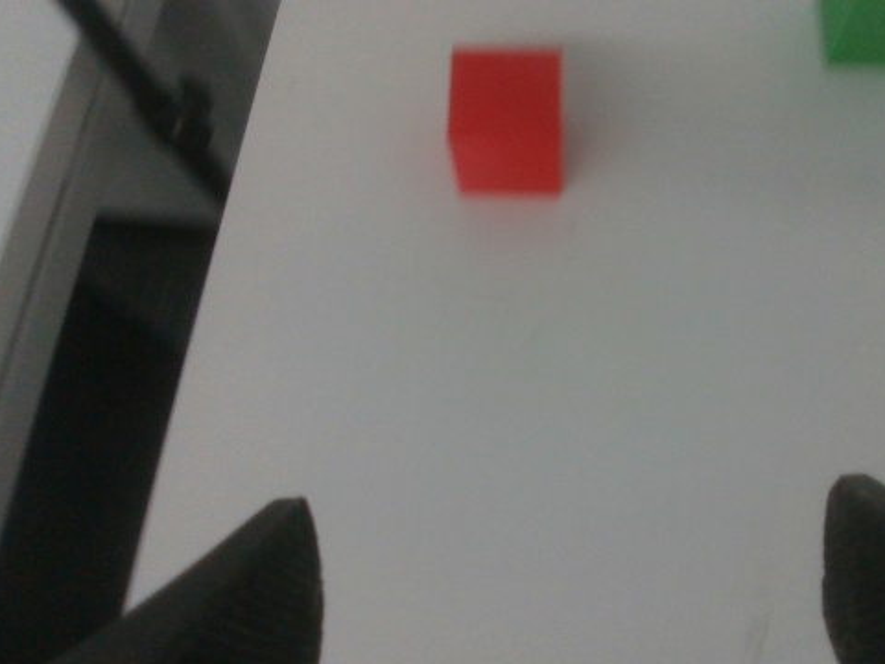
If a cloth is pulled across the picture starting from the right edge, which gets covered first: the green cube seen at x=878, y=30 or the red cube seen at x=506, y=82?
the green cube

Seen from the camera, does reaching the green cube seen at x=878, y=30 from its left put the hand between the red cube seen at x=506, y=82 and the green cube seen at x=878, y=30?
yes

